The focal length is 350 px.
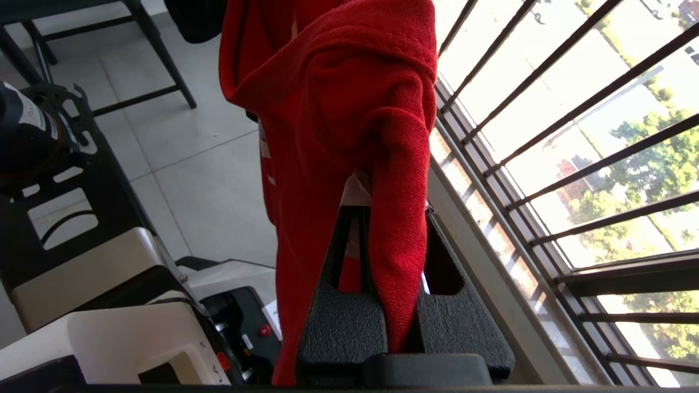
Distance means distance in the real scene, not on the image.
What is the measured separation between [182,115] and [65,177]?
102.9cm

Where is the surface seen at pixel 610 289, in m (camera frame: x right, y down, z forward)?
(0.656, 0.238, 0.907)

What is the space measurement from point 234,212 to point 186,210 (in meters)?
0.165

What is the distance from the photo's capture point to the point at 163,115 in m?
1.367

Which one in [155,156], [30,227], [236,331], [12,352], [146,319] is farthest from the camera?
[155,156]

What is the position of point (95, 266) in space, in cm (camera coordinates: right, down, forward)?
(-29.9, 7.9, 40.0)

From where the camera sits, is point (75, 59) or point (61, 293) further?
point (75, 59)

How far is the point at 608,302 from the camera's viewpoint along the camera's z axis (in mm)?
948

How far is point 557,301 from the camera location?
102.7 cm

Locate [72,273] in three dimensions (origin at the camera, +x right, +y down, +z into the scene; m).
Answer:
(-0.321, 0.087, 0.394)

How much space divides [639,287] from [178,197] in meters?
1.396

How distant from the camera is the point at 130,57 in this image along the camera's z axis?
136.8 centimetres

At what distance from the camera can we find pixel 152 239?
42.7 cm

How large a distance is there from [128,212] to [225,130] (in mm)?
1020

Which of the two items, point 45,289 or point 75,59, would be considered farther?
point 75,59

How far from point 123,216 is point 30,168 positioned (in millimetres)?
116

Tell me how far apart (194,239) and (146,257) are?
2.854ft

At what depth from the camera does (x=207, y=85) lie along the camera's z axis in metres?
1.441

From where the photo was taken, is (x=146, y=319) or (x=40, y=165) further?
(x=40, y=165)

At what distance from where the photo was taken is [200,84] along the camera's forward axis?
1.439m

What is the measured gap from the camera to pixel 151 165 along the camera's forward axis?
1.290m

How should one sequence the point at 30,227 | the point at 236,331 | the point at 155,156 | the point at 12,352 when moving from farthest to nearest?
1. the point at 155,156
2. the point at 236,331
3. the point at 30,227
4. the point at 12,352

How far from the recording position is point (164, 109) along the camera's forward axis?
1.377 m
